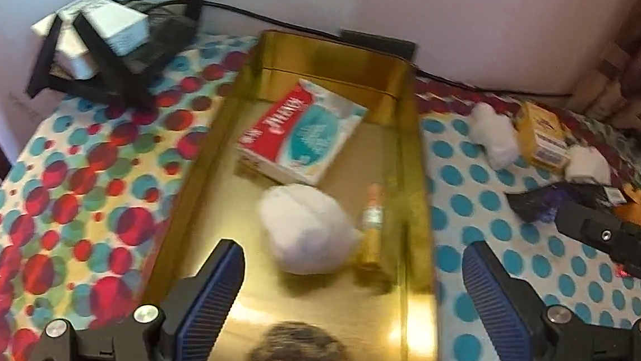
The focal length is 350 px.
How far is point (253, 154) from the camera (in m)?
0.249
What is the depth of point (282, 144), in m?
0.259
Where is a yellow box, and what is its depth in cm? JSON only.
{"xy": [540, 132], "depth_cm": 35.2}
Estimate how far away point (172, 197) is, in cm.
23.2
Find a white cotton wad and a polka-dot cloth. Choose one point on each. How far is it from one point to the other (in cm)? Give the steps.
White cotton wad: pixel (312, 238), depth ≈ 18.9 cm
Polka-dot cloth: pixel (69, 233), depth ≈ 18.4 cm
Difference across the image ≈ 18.5 cm
Depth difference = 18.9 - 18.4 = 0.5 cm
Total distance = sqrt(difference across the image^2 + depth difference^2) = sqrt(18.5^2 + 0.5^2) = 18.5 cm
